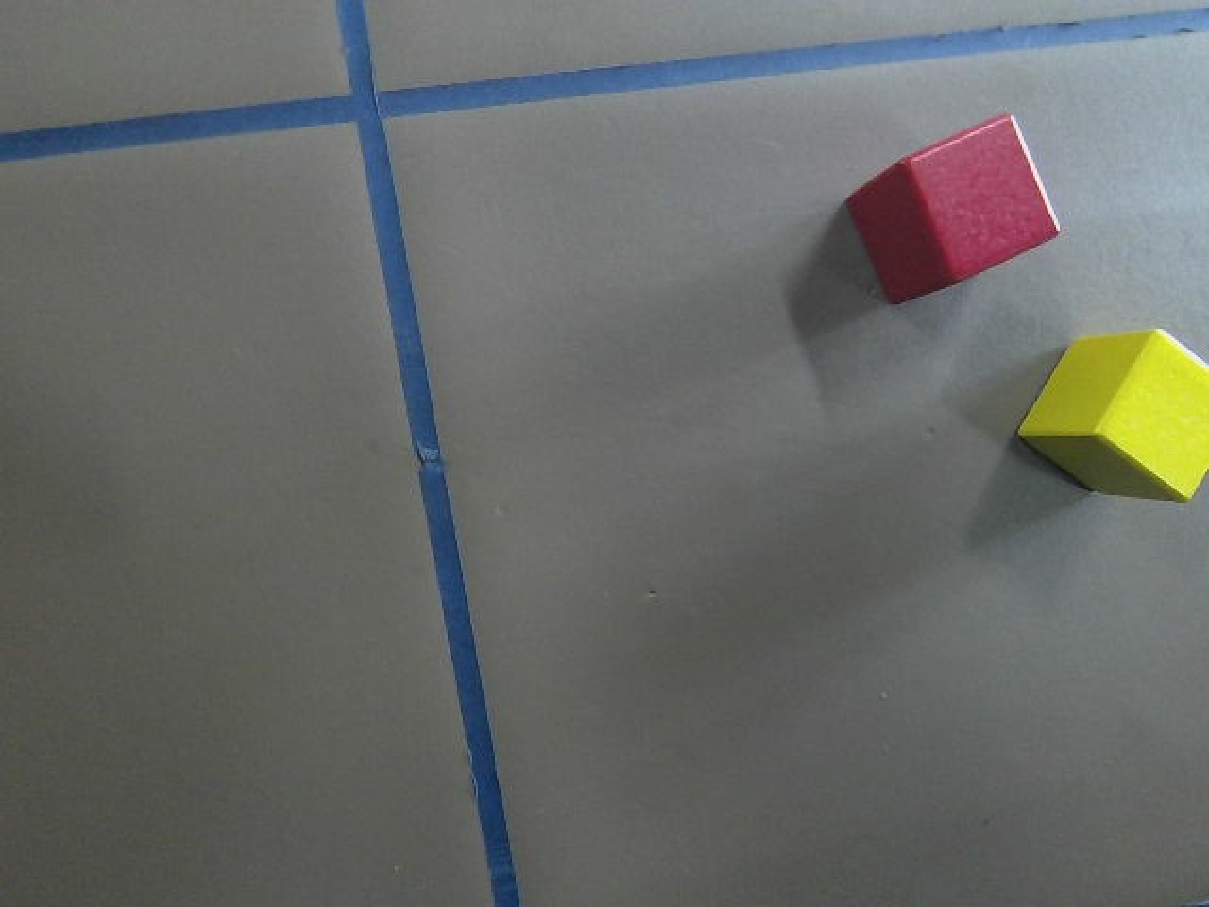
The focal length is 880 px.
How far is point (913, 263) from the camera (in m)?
0.333
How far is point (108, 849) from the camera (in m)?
0.319
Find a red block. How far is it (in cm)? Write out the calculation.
Pixel: (958, 206)
Endpoints: (925, 150), (978, 271)
Size in the image = √((978 − 925)² + (271 − 150)²) = 132 px
True size ≈ 4.7 cm
Distance = focal length × true size ÷ size in the image = 880 × 4.7 ÷ 132 = 31.3 cm
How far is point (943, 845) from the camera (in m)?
0.373
